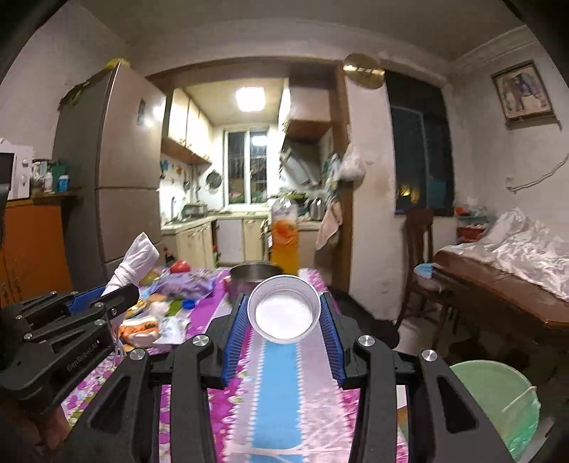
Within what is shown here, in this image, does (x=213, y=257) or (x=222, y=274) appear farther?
(x=213, y=257)

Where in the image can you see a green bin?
(498, 402)

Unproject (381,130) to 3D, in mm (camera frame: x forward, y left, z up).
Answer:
(1374, -736, 850)

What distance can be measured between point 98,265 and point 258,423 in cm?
102.3

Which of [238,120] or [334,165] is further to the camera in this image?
[238,120]

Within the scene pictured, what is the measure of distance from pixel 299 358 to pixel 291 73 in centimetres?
193.7

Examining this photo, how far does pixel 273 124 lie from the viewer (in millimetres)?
3377

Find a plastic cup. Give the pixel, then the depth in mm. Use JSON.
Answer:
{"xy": [284, 308], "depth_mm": 118}

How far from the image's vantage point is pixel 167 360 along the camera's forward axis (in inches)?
2.61

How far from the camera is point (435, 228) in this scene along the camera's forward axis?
60.99 inches

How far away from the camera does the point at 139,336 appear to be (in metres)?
0.306

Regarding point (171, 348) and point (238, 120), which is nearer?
point (171, 348)

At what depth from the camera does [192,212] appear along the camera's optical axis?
9.869 ft

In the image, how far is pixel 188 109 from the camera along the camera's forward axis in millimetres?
2046

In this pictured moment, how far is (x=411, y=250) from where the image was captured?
4.657ft

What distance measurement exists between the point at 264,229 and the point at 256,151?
208.8cm

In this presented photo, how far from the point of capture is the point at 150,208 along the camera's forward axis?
114.3 centimetres

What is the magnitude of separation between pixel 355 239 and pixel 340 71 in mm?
1311

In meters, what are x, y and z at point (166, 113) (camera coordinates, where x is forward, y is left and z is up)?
(1.615, 1.135, 1.255)
